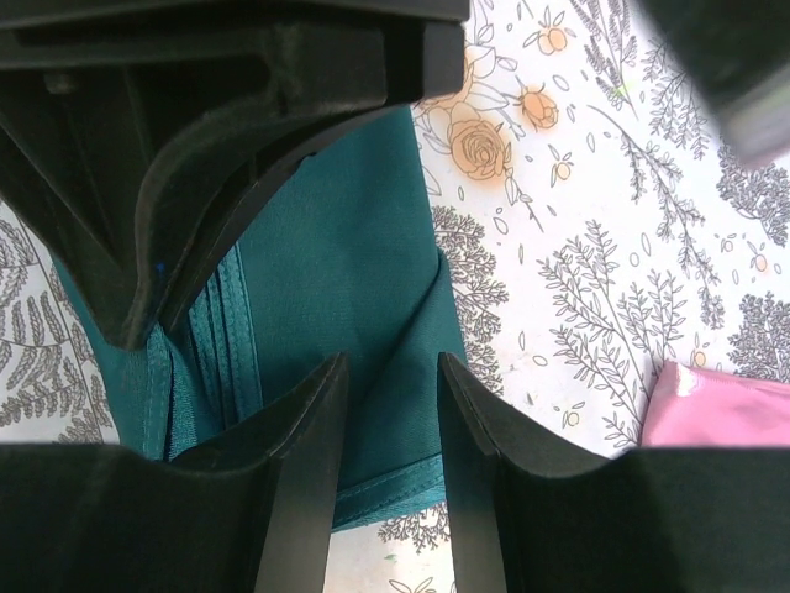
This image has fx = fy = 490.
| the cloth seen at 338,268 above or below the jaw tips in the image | above |
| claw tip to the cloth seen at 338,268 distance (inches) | 1.8 |
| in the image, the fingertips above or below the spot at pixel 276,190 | below |
